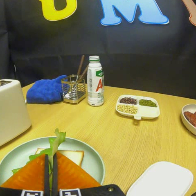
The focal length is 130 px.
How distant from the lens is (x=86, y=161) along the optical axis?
0.812ft

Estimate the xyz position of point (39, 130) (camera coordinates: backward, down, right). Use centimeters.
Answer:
(-36.2, 11.5, -17.0)

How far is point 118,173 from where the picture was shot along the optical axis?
9.06 inches

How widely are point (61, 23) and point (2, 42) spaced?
60.8 centimetres

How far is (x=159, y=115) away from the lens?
460 millimetres

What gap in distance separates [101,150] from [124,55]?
1.704 feet

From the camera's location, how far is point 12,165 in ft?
0.654

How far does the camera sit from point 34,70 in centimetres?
90.6

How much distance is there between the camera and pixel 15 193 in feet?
0.156

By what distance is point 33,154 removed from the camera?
248mm

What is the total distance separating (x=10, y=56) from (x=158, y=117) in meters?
1.206

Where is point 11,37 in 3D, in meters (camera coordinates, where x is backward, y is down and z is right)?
(-0.847, -0.616, -0.664)

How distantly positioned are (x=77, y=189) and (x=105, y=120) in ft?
1.211

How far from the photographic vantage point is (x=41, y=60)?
2.753 ft

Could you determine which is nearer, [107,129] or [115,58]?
[107,129]

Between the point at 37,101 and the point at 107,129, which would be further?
the point at 37,101

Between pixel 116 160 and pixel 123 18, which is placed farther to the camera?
pixel 123 18
